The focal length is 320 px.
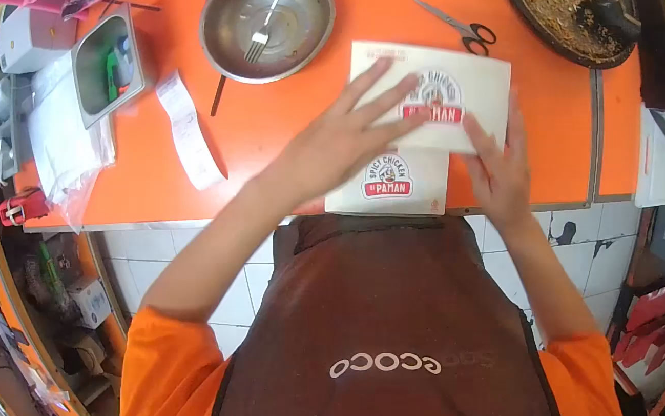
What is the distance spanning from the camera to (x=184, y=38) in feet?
1.546

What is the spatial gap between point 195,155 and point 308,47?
25.9cm

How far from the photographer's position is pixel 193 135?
1.623 feet

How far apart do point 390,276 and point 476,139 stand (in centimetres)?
17.7

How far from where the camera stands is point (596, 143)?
47.4cm

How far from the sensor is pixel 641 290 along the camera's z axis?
1.557 metres

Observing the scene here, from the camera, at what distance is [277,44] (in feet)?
1.534

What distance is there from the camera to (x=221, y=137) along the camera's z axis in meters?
0.509

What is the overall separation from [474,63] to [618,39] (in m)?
0.477

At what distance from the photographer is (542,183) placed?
504 mm

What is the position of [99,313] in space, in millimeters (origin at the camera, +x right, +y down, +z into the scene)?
(-1464, 648, 1482)

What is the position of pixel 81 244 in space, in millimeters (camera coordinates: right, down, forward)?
(-1591, 223, 1510)

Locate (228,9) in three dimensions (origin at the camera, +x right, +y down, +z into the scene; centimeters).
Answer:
(-17.5, -31.8, 41.5)

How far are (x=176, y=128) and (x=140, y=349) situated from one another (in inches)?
14.95

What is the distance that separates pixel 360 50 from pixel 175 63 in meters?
0.383

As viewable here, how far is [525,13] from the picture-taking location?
14.76 inches

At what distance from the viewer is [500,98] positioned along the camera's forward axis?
30.1 cm

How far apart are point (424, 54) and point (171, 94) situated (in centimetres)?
43.1
